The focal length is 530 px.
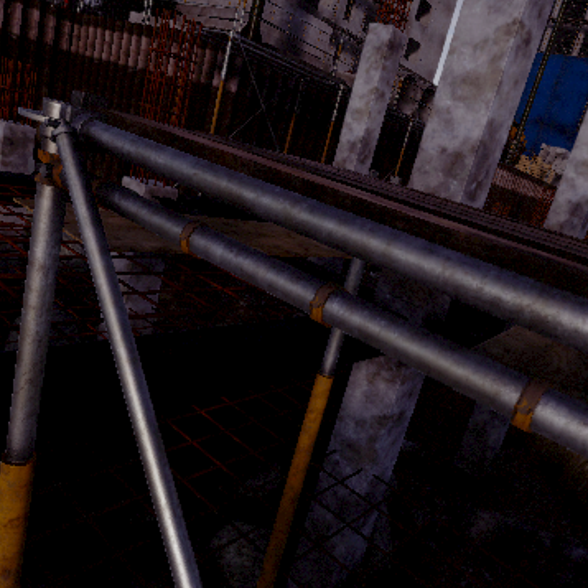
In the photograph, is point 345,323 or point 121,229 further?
point 121,229

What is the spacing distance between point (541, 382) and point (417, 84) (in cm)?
2242

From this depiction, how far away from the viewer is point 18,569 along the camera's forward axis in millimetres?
1786

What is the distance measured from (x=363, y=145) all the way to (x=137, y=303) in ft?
19.7

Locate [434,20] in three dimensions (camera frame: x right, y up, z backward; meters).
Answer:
(15.96, 30.64, -58.39)

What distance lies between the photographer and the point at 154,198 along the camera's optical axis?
8478 millimetres

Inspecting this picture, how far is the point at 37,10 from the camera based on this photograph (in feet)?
58.2

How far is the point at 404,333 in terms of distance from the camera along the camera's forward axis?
746 millimetres

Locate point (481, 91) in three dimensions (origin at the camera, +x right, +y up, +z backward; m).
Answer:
(1.75, 1.87, -4.74)

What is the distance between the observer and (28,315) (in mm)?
1519

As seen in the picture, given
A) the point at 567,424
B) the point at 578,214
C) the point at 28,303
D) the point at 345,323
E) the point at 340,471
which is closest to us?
the point at 567,424

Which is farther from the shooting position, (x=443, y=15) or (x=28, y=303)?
(x=443, y=15)

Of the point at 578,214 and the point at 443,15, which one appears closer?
the point at 578,214

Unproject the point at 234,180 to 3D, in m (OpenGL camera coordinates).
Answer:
(-0.10, 0.20, -0.97)

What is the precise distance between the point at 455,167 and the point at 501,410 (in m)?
4.68

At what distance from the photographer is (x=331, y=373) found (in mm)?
2764

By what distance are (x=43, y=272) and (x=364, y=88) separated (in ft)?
36.5

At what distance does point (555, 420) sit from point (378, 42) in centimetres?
1201

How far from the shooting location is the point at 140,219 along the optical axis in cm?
116

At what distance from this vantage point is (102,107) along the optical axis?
4.81 feet

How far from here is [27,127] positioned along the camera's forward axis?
38.3 ft

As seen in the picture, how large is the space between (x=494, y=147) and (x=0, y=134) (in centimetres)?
1030

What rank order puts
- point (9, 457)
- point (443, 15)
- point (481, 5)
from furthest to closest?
1. point (443, 15)
2. point (481, 5)
3. point (9, 457)
